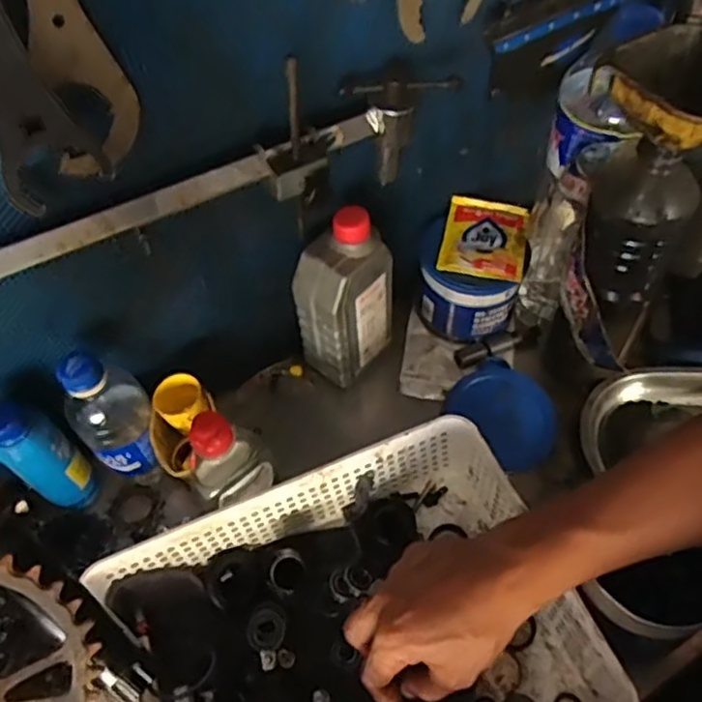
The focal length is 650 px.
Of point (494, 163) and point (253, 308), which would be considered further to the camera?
point (494, 163)

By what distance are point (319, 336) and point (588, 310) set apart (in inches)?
9.16

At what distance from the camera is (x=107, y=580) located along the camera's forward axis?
1.633 ft

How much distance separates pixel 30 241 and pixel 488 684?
44.8cm

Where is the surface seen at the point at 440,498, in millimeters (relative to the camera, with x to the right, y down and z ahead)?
(79, 130, 575)

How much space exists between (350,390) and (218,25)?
35.7 cm

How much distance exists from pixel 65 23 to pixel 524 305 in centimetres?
50.0

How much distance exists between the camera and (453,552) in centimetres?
44.0

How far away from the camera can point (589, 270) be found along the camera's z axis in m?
0.521

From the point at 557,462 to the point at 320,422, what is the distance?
23.7cm

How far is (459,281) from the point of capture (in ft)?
2.019

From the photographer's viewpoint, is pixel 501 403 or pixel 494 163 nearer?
pixel 501 403

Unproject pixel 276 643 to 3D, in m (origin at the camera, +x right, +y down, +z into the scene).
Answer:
(-0.058, 0.228, 0.509)

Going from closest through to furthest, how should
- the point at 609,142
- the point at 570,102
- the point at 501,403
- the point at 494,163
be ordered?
the point at 609,142 → the point at 570,102 → the point at 501,403 → the point at 494,163

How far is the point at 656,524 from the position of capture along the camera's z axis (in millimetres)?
389

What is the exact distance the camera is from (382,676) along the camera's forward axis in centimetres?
43.8

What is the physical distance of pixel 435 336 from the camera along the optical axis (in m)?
0.683

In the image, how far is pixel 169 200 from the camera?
449 mm

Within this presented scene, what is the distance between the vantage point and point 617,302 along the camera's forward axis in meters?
0.538

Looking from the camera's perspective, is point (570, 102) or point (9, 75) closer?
point (9, 75)

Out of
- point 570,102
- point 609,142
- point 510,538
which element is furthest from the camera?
point 570,102

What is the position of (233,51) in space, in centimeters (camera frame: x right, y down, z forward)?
(-8.1, -20.6, 45.0)

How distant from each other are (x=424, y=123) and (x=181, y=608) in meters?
0.441
